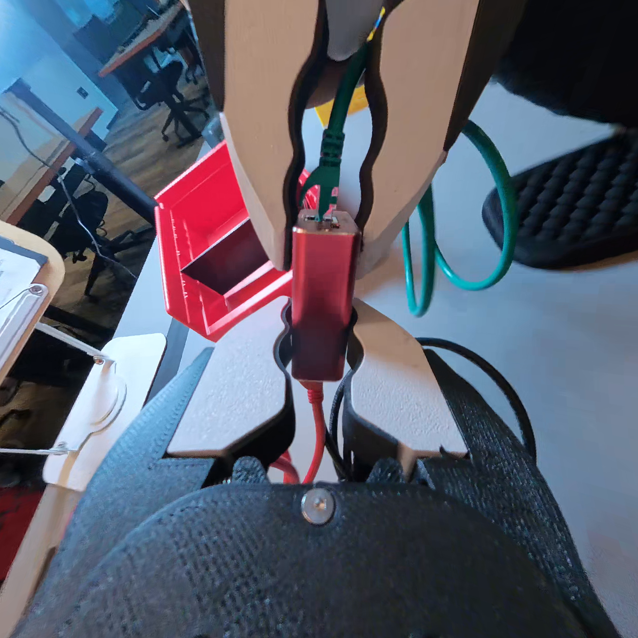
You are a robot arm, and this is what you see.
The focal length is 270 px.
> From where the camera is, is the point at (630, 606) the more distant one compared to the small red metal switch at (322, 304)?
Yes
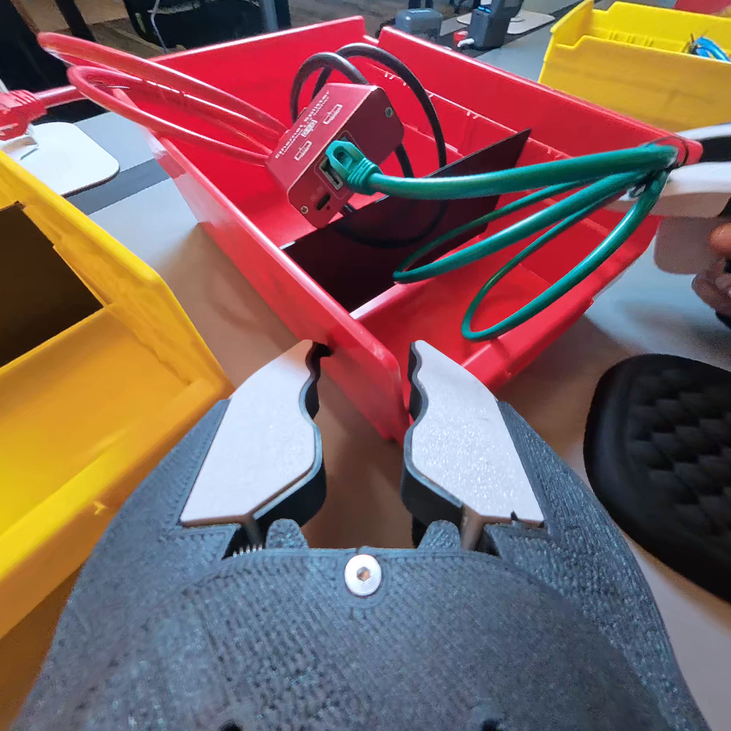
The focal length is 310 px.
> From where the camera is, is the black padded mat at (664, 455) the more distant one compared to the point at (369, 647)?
Yes
